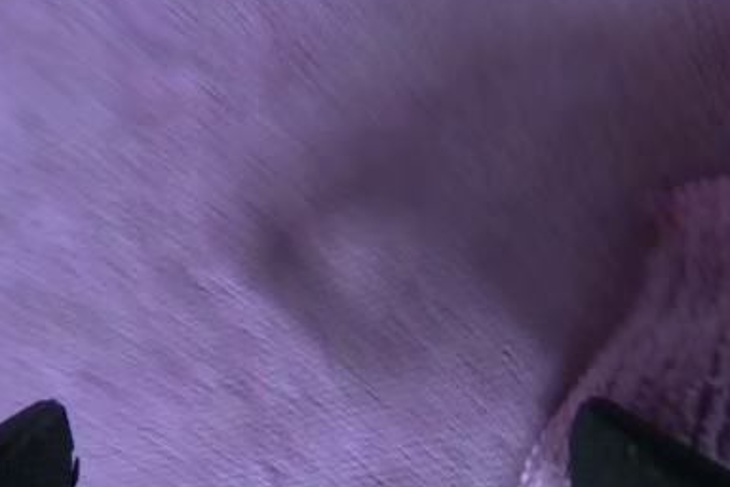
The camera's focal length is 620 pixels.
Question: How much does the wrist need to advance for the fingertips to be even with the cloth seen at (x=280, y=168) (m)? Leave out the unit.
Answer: 0.051

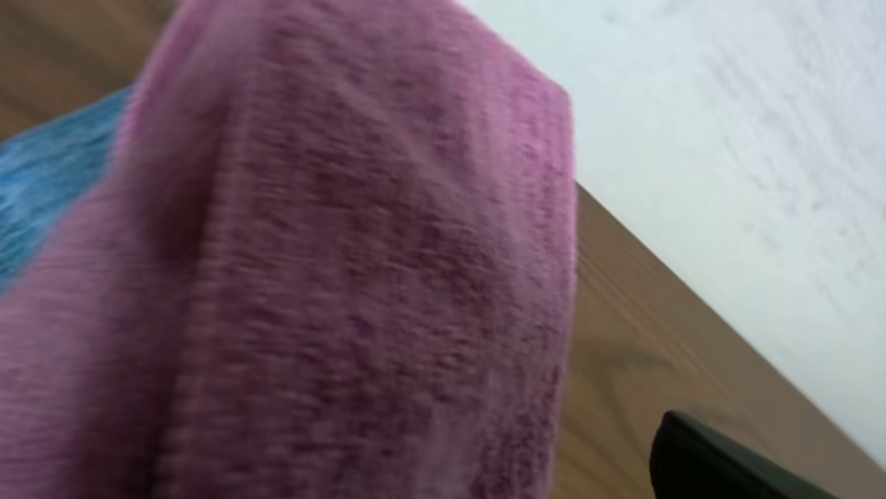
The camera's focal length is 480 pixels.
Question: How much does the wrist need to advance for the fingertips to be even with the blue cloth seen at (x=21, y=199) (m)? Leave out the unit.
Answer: 0.059

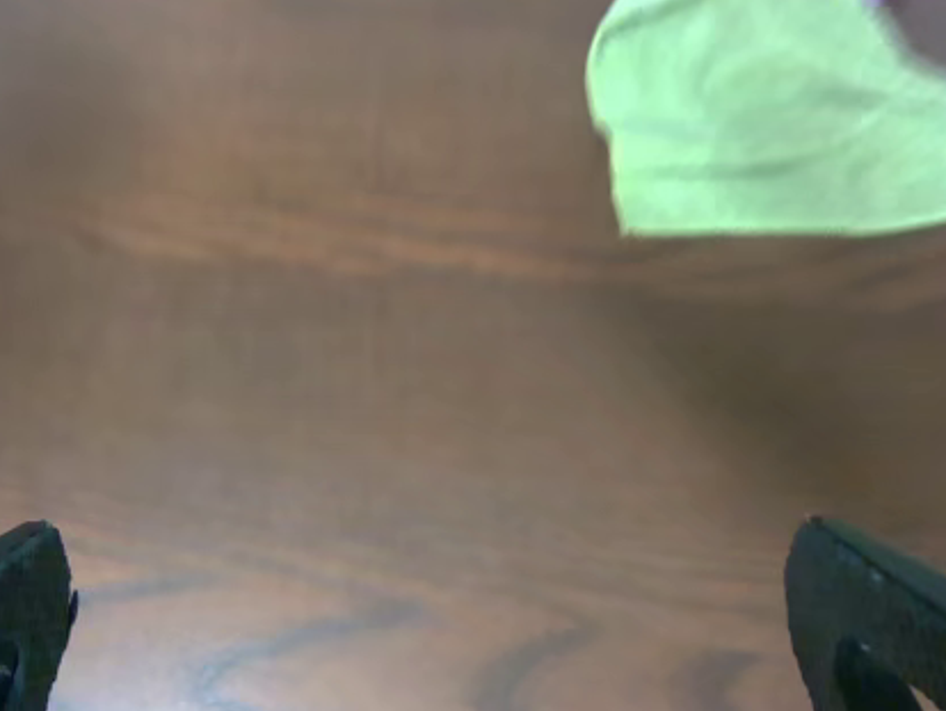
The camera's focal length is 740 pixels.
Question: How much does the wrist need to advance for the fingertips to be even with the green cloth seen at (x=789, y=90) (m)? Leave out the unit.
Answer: 0.368

